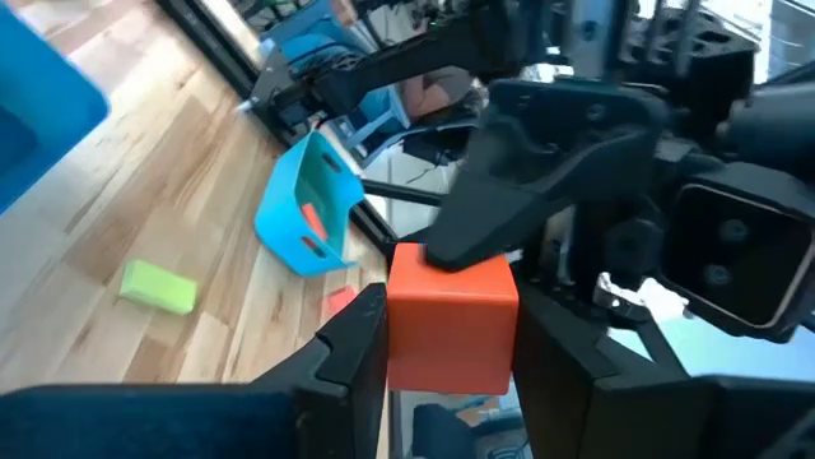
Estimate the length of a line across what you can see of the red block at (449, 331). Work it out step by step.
Physical size: about 2.9 cm
Edge pixels: (445, 393), (454, 271)
Size in the image = sqrt((454 - 445)^2 + (393 - 271)^2) = 122 px
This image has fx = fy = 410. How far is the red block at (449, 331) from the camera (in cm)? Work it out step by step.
Depth = focal length * physical size / size in the image = 410 * 2.9 / 122 = 9.7 cm
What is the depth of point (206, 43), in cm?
56.9
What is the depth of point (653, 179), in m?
0.153
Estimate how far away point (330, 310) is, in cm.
61.8
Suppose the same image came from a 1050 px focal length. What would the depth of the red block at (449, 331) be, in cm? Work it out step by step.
Depth = focal length * physical size / size in the image = 1050 * 2.9 / 122 = 25.0 cm
